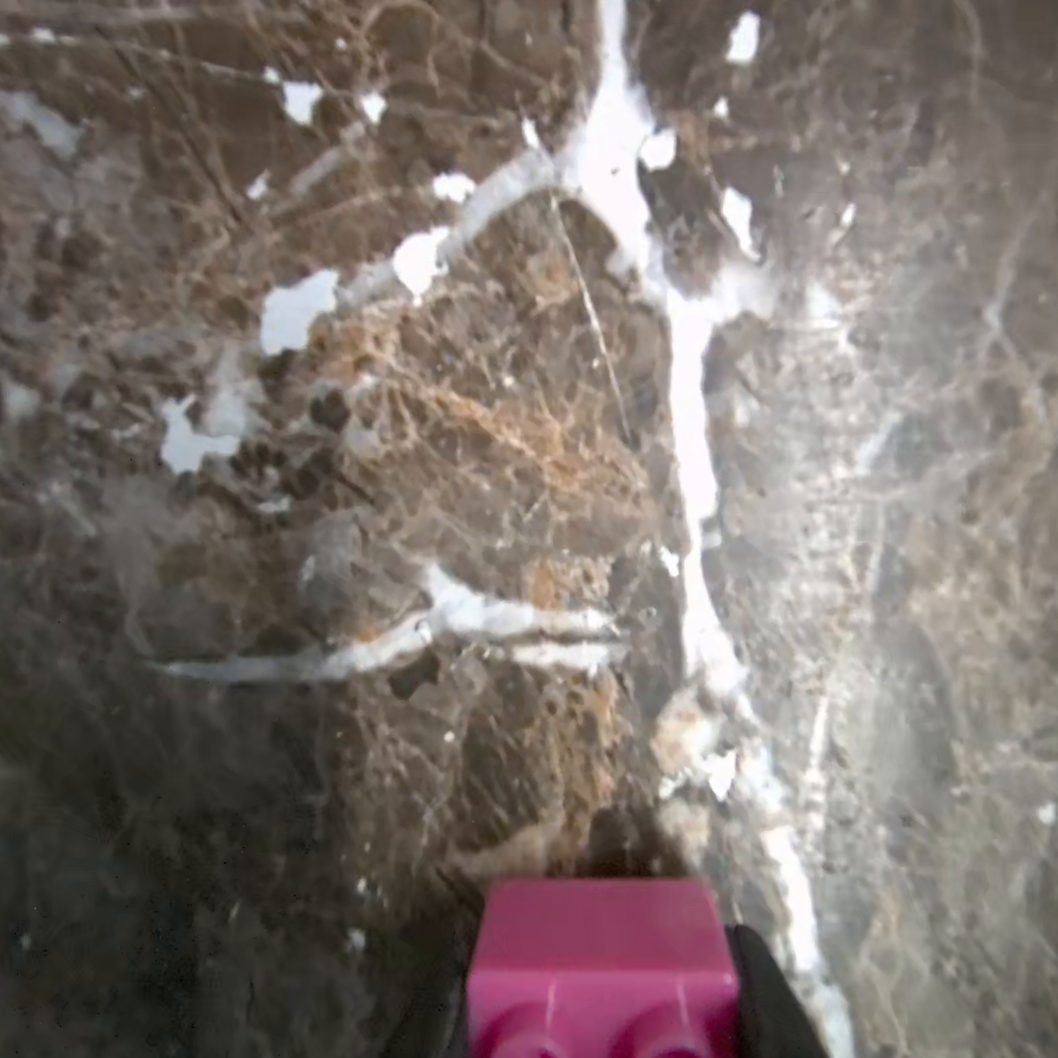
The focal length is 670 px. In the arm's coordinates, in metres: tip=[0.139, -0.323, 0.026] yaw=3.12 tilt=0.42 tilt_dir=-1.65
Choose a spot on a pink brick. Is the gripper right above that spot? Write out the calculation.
Pink brick: pixel (605, 1022)
Spot straight below the gripper: (588, 957)
Error right in the image ≈ 0.001 m
Error up in the image ≈ 0.002 m
Image right, in the arm's axes = (cos(yaw), sin(yaw)) = (cos(3.12), sin(3.12)) = (-1.000, 0.022)
Image up, in the arm's axes = (-sin(yaw), cos(yaw)) = (-0.022, -1.000)
Move = error right · image right + error up · image up = 0.001 · (-1.000, 0.022) + 0.002 · (-0.022, -1.000) = (-0.001, -0.002) m
Target = tip + move = (0.139, -0.323) + (-0.001, -0.002) = (0.138, -0.325) m
Distance to move = √((-0.001)² + (-0.002)²) = 0.002 m
Lined up (within 0.02 m)? 0.002 < 0.02, so yes
